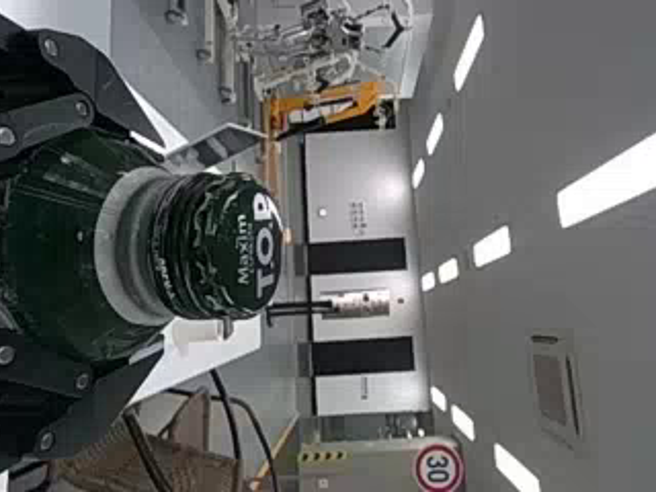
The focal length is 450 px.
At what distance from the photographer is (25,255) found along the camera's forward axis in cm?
12.1

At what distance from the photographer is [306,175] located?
769.7 centimetres

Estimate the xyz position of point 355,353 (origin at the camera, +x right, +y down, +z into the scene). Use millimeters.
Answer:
(485, 1855, 7670)

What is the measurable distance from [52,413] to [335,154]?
7.776 meters

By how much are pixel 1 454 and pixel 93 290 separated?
47 mm

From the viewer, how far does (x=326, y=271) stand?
7.538 metres

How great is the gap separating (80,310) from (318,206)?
753.4 centimetres

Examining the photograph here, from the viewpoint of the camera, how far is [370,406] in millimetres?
7593

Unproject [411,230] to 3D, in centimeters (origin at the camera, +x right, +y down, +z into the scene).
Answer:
(146.9, -27.2, 779.0)

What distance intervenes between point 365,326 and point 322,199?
2.314 metres

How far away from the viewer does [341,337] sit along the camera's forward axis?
7672 mm

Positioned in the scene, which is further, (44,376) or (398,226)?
(398,226)

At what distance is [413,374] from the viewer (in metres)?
7.647

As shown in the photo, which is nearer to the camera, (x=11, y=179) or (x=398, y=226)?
(x=11, y=179)

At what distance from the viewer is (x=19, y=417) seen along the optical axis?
0.130 metres

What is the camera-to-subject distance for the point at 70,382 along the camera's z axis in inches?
5.35

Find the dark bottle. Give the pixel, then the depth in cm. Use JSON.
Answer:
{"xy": [64, 251], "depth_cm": 12.4}

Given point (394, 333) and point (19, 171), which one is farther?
point (394, 333)
